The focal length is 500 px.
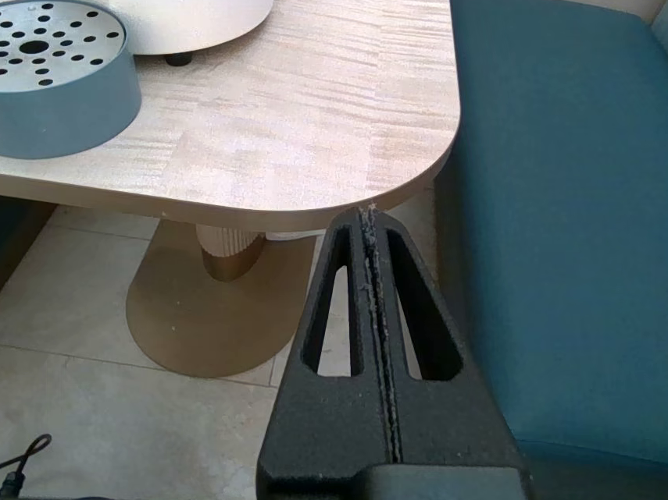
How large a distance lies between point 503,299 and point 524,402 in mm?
144

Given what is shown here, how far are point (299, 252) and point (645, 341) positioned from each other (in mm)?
768

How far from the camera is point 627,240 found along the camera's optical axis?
76.7 centimetres

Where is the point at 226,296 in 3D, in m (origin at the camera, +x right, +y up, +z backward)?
(-0.245, -0.103, -1.141)

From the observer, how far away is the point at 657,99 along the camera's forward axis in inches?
40.81

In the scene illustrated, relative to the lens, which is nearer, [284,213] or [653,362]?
[284,213]

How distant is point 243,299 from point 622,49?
3.369 ft

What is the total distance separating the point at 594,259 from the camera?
73.7 cm

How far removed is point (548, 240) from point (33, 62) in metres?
0.674

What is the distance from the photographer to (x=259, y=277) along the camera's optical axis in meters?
1.182

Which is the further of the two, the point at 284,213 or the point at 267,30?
the point at 267,30

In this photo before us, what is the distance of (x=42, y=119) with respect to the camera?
305 millimetres

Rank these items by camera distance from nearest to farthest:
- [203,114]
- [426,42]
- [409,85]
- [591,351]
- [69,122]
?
[69,122] < [203,114] < [409,85] < [426,42] < [591,351]

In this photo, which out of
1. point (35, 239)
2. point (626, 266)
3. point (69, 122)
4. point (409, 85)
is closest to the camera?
point (69, 122)

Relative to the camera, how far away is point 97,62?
31.9 centimetres

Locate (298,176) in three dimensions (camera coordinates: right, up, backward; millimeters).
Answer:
(-25, 49, -337)

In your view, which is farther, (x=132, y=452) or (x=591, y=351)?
(x=132, y=452)

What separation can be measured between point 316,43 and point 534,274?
1.461 ft

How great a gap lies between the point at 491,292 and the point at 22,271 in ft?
3.398

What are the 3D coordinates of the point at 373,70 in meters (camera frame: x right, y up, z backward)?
(0.032, 0.153, -0.432)

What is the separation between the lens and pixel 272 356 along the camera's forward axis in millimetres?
1067

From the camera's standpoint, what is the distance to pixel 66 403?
3.178 feet

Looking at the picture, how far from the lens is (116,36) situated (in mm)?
341
